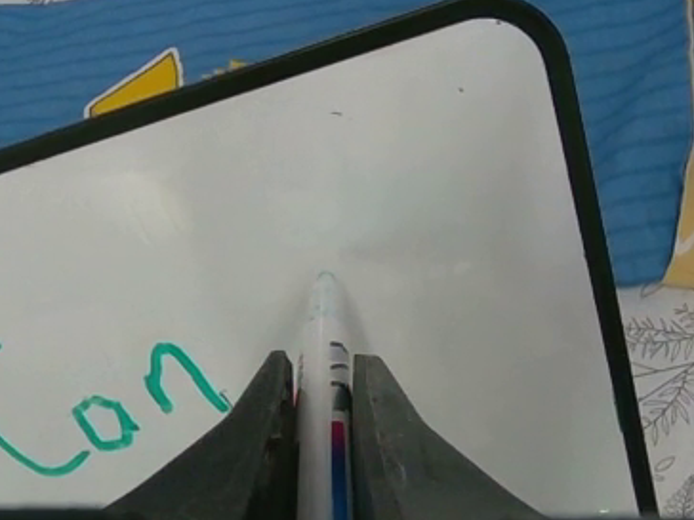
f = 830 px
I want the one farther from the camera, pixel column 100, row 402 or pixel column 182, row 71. pixel column 182, row 71
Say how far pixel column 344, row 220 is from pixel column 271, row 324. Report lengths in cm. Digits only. 3.6
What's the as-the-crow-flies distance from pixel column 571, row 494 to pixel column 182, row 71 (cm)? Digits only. 31.6
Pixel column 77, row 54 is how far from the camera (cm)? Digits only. 47.9
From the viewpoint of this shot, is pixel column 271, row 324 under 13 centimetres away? Nope
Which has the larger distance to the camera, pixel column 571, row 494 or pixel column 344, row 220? pixel column 571, row 494
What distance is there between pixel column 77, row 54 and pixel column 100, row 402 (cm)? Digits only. 30.7
